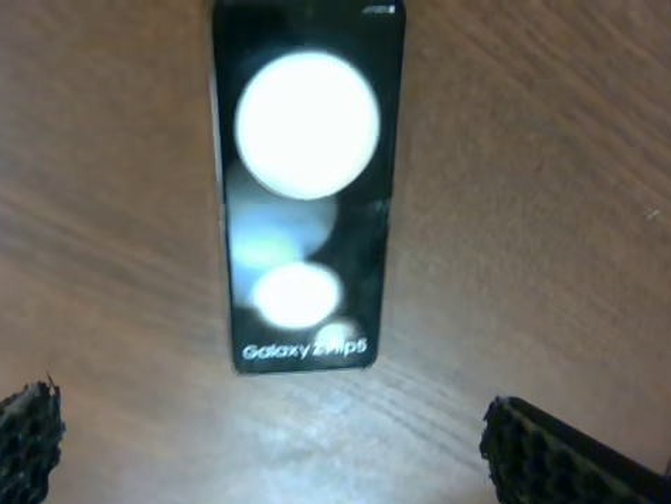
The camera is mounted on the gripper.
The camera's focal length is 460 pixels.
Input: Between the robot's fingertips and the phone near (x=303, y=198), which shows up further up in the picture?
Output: the phone near (x=303, y=198)
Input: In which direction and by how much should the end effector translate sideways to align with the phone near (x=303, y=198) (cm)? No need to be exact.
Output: 1 right
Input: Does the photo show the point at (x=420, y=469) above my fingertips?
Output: no
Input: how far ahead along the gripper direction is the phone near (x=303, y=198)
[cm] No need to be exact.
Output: 11
